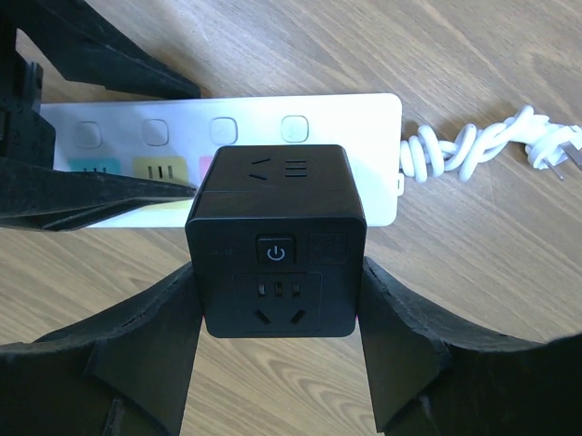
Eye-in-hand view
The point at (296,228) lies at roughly 11.8 cm from the camera.
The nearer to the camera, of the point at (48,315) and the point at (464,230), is the point at (464,230).
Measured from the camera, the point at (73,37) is 16.9 cm away.
